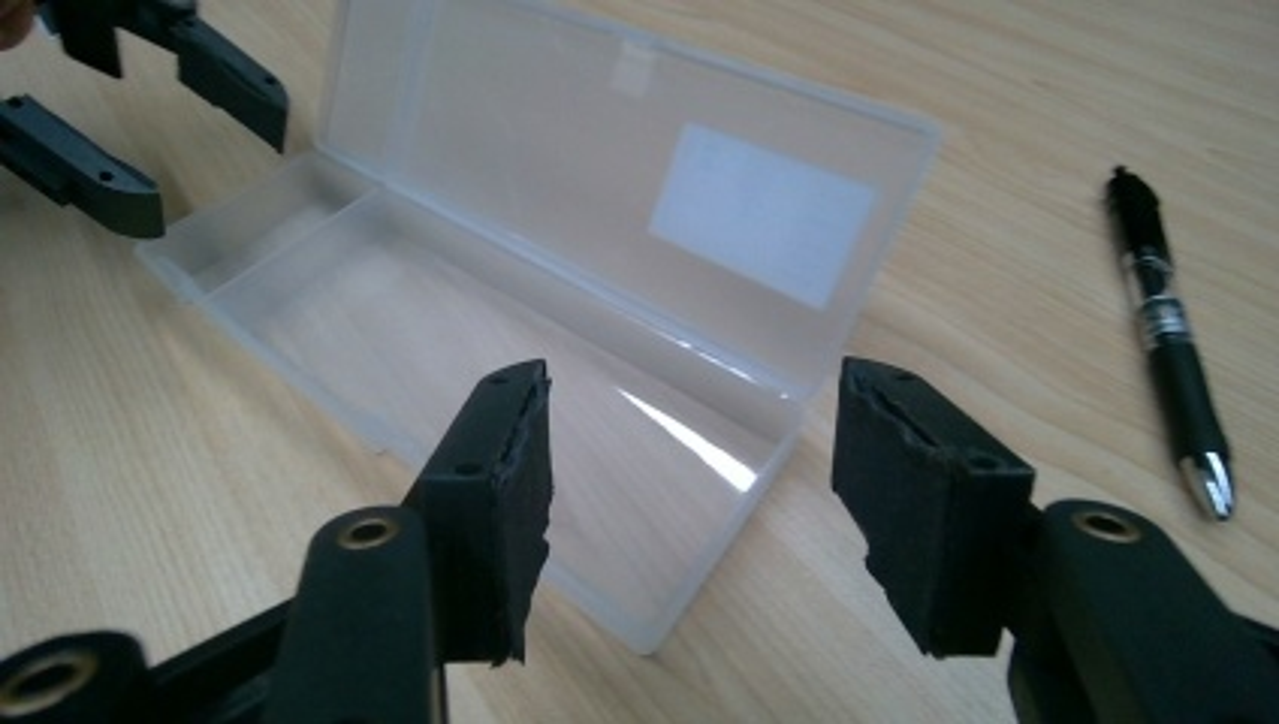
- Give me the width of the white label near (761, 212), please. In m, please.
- Probably around 0.032m.
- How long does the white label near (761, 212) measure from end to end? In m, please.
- close to 0.053m
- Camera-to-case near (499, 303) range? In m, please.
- The camera is 0.221m from the case near (499, 303).
